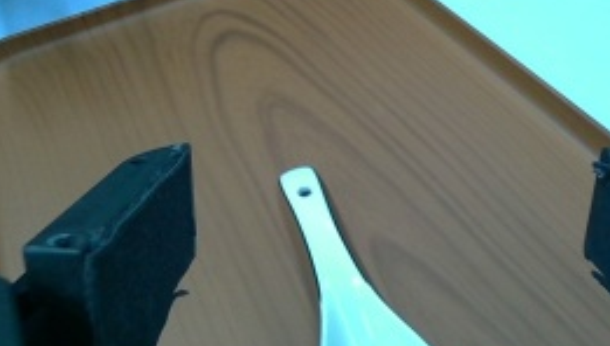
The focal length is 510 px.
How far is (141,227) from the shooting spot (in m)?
0.076

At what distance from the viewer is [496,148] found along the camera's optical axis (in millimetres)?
239

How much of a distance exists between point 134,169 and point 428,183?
167 mm

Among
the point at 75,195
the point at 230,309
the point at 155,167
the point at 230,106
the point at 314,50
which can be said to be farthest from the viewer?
the point at 314,50

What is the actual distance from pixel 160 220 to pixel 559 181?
0.646ft

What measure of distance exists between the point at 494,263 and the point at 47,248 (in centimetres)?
17.7

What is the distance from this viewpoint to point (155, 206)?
0.080m

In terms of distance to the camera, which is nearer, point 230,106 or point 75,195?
point 75,195

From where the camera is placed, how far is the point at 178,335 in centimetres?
20.2

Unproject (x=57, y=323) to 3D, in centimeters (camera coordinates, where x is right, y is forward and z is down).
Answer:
(-3.1, 6.8, 1.9)

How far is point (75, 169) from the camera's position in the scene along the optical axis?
26.0 cm

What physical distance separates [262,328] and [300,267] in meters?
0.028

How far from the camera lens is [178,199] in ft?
0.293

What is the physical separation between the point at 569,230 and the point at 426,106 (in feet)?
0.301

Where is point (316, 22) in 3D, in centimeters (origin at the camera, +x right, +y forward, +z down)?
(0.8, 31.6, -9.6)

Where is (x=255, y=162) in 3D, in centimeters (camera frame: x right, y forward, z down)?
(-2.3, 25.0, -0.6)

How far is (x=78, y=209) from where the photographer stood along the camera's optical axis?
75 mm

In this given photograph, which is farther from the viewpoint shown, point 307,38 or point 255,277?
point 307,38

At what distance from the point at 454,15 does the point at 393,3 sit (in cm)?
4.6

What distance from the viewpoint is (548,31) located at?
0.292m

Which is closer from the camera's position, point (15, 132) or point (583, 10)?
point (15, 132)

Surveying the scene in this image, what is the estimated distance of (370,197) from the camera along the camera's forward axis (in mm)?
230

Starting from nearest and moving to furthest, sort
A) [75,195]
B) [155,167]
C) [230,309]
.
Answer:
[155,167]
[230,309]
[75,195]
